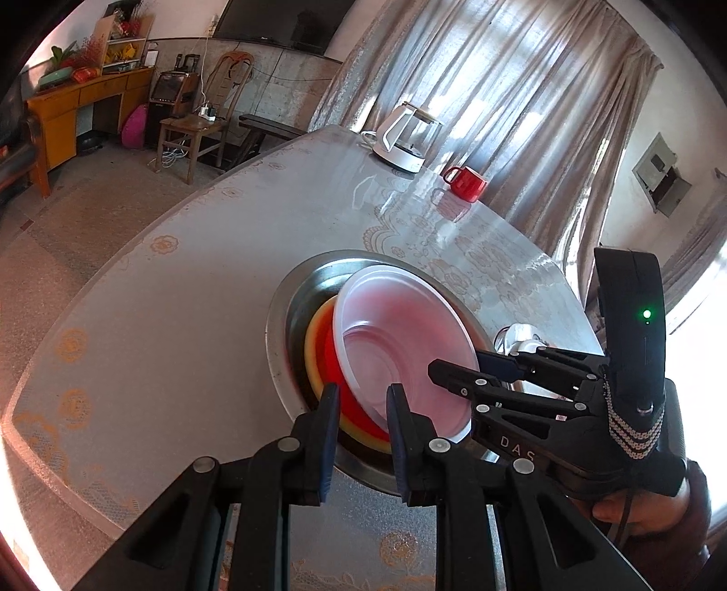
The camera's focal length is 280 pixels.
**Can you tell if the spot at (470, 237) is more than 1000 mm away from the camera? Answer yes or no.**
no

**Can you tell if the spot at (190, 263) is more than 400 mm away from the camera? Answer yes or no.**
no

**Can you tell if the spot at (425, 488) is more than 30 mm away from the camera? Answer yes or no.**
yes

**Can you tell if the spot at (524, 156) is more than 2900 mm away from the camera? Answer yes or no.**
no

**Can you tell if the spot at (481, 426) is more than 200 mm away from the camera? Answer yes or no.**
no

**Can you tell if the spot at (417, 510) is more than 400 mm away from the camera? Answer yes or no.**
no

